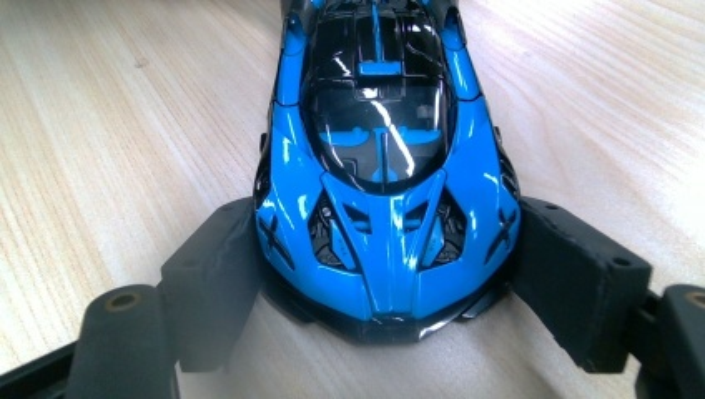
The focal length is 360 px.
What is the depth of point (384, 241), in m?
0.08
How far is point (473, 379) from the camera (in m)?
0.09
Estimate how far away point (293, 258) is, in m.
0.08
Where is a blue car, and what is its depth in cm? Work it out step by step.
Pixel: (388, 213)
Edges: (258, 170), (512, 170)
Size in pixels = 512 - 258 = 254 px
Physical size ≈ 6.1 cm
Depth = focal length × physical size / size in pixels = 360 × 6.1 / 254 = 8.6 cm
